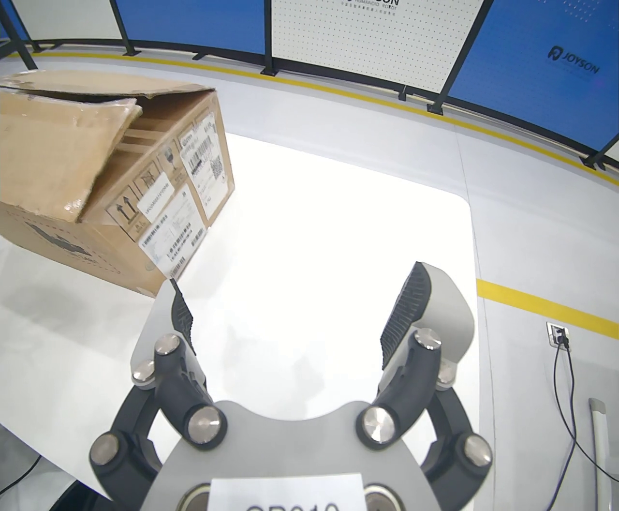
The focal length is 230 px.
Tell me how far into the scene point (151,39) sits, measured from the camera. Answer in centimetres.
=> It's 198.3 centimetres away.
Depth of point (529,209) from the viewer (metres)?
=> The camera is 1.361 metres from point (529,209).
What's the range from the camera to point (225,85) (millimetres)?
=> Roughly 1827 millimetres from the viewpoint.
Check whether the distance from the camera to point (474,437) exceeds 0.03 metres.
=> Yep
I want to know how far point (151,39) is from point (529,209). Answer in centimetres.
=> I get 335.7 centimetres.
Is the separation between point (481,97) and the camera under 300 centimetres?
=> Yep
